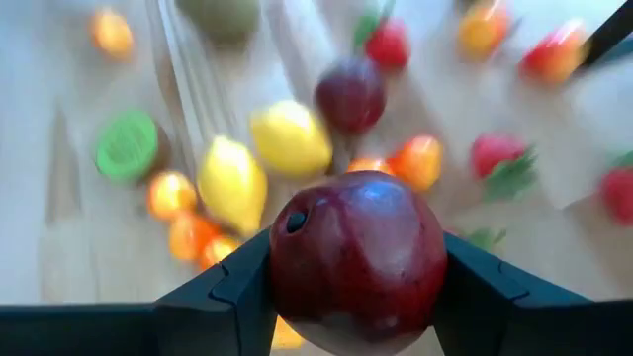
The distance from the fingertips to the dark-red plum at <357, 258> is 4.1cm.
